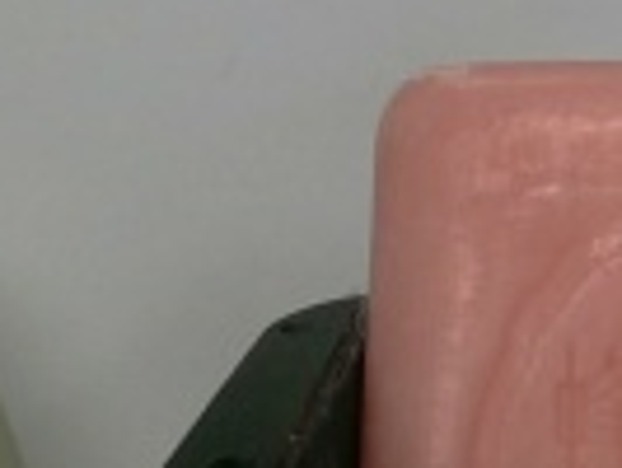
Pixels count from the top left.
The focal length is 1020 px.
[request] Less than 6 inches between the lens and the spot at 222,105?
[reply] No
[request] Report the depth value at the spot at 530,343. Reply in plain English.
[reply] The image puts the spot at 530,343 at a depth of 3.1 inches.
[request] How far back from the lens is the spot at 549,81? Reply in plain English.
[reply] The camera depth at the spot at 549,81 is 3.4 inches.
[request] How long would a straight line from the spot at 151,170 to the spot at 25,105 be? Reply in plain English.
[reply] Straight-line distance, the spot at 151,170 to the spot at 25,105: 1.3 inches.
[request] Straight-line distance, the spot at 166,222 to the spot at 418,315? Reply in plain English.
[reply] The distance separating the spot at 166,222 and the spot at 418,315 is roughly 5.2 inches.
